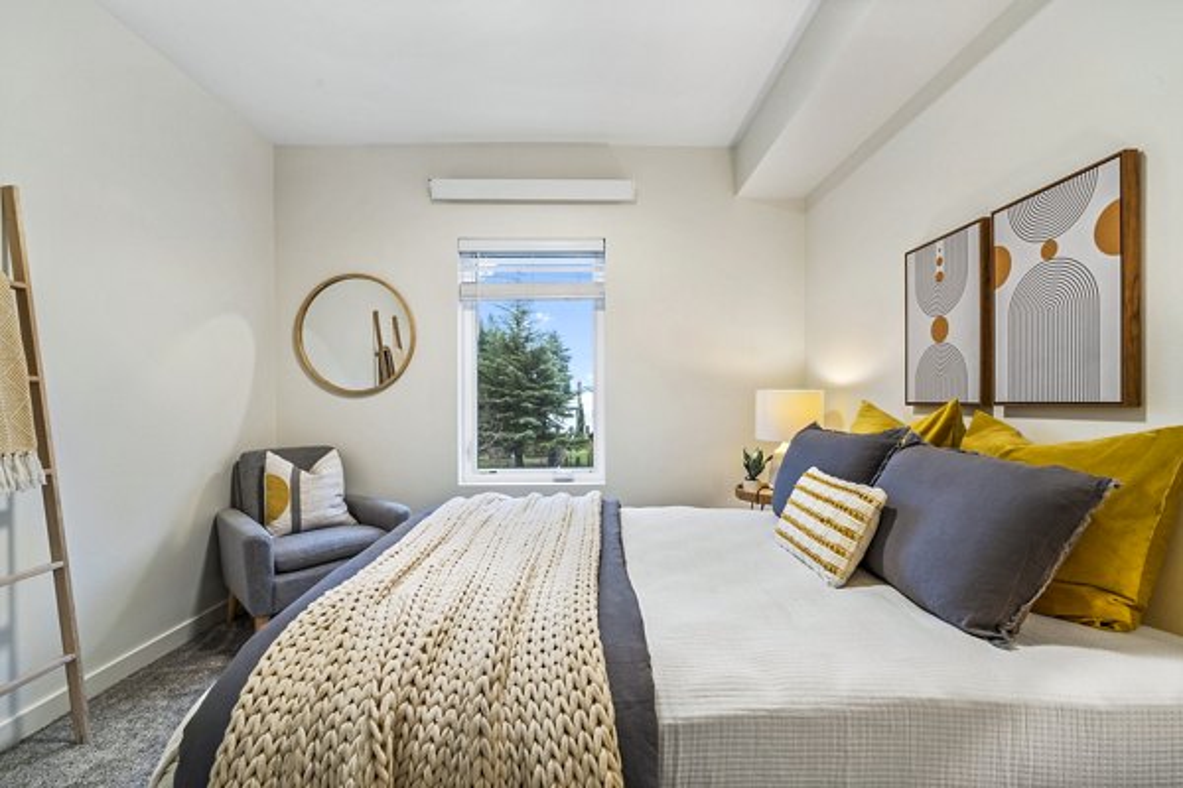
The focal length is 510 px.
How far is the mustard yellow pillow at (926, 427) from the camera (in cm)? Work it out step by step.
Edge pixels: (851, 426), (965, 426)
Real size ≈ 39.2 cm
Size in pixels = 965 - 851 = 114 px
Distance from the camera = focal length · real size / size in pixels = 510 · 39.2 / 114 = 175.4 cm
